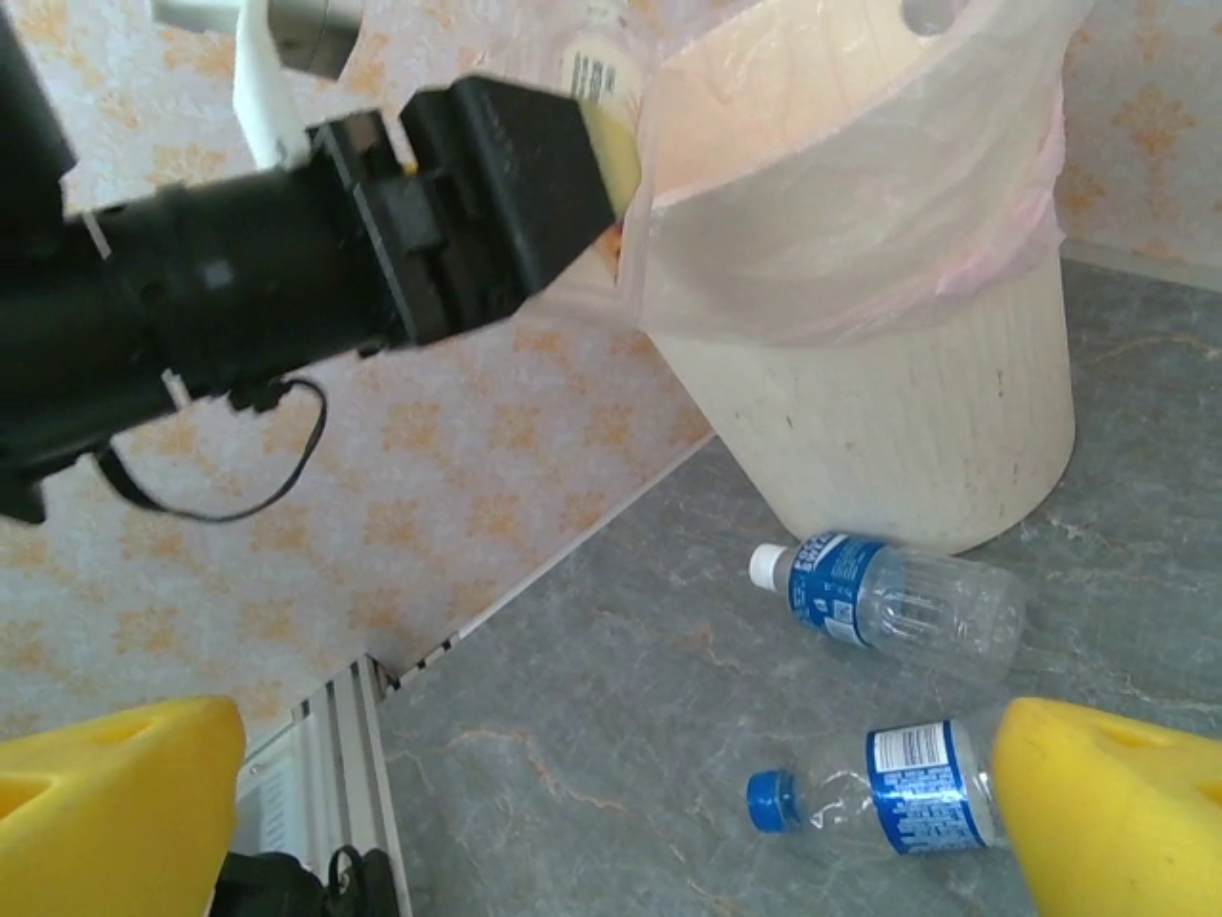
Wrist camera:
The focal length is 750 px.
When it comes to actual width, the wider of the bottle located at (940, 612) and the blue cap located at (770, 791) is the bottle.
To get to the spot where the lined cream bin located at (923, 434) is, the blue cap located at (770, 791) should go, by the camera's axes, 9 centimetres right, 19 centimetres up and 1 centimetre forward.
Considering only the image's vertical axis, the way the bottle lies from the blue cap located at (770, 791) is up.
